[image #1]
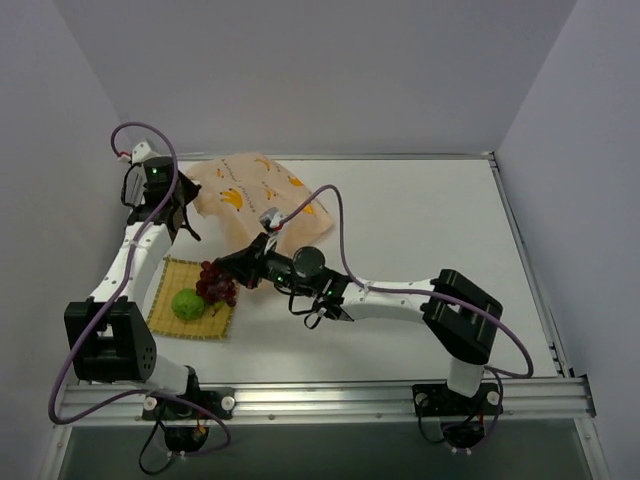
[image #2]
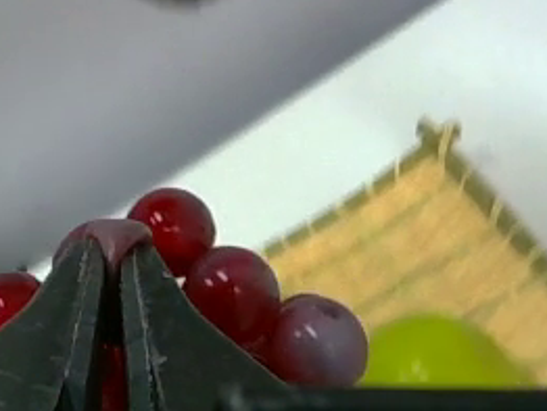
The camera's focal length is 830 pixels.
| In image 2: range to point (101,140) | 591 millimeters |
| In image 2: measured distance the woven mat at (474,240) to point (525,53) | 141 millimeters |
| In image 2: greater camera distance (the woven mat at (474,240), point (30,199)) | point (30,199) |
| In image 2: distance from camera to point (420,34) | 554 millimeters |
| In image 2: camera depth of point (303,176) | 510 millimeters |
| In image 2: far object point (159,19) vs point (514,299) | point (159,19) |
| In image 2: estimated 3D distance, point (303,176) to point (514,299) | 154 millimeters |
